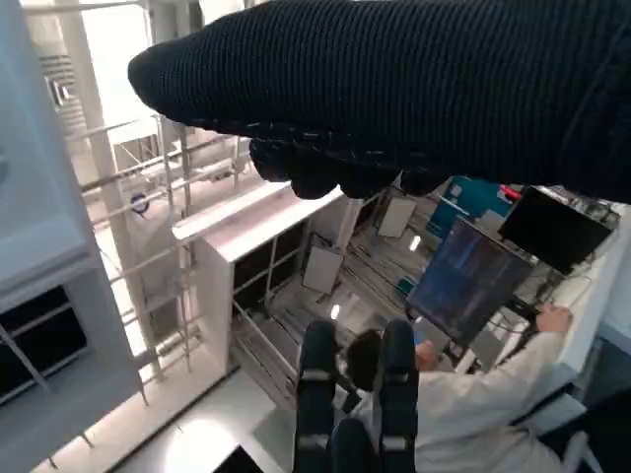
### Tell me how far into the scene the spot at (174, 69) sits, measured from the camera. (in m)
0.08 meters or so.

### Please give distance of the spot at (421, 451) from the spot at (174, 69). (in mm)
I'd say 965 millimeters.

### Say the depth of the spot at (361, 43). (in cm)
Around 6 centimeters.

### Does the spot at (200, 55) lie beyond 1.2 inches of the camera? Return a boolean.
true

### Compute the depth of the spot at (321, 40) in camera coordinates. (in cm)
Estimated at 7 centimeters.

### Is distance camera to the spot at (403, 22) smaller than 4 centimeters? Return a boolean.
false

